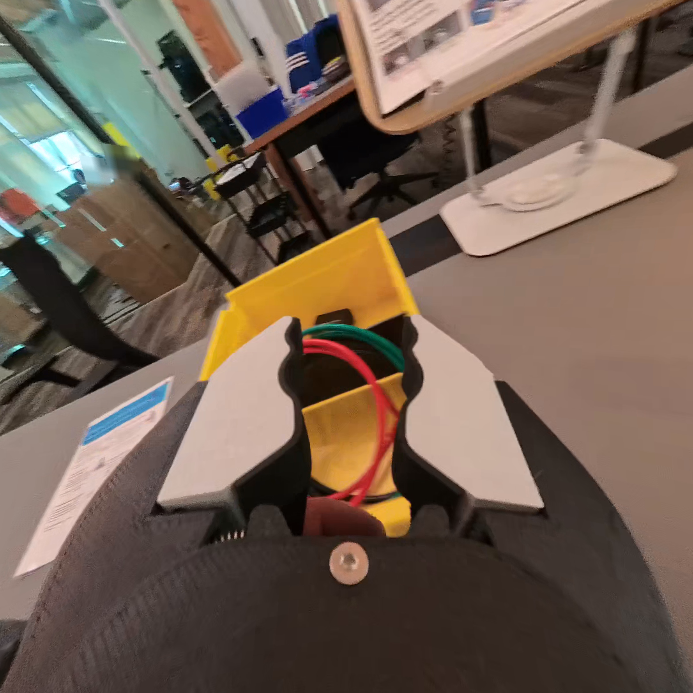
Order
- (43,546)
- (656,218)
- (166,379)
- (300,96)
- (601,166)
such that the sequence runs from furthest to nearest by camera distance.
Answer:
1. (300,96)
2. (166,379)
3. (43,546)
4. (601,166)
5. (656,218)

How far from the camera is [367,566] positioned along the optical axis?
4.9 cm

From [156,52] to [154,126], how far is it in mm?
737

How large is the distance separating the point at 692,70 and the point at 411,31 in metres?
0.442

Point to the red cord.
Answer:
[382, 417]

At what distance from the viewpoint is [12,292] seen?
4035 millimetres

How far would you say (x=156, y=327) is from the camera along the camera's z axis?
2.715 metres

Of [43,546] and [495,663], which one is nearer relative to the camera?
[495,663]

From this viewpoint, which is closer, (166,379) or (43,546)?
(43,546)

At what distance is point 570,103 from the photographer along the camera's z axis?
2.004 meters

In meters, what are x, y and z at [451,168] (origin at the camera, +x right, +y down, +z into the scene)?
(0.724, -1.233, 2.156)

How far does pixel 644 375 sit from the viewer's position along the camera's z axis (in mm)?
229

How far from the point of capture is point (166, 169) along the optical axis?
13.946ft

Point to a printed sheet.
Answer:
(111, 457)

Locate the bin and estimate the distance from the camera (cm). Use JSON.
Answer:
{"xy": [342, 279], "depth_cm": 39.9}

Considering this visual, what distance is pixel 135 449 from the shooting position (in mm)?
73

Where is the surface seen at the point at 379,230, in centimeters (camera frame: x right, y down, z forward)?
(3.7, -13.2, 35.3)

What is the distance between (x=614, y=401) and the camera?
0.227 meters

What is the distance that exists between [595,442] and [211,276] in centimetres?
315.1

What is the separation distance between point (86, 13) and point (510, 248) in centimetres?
572.0
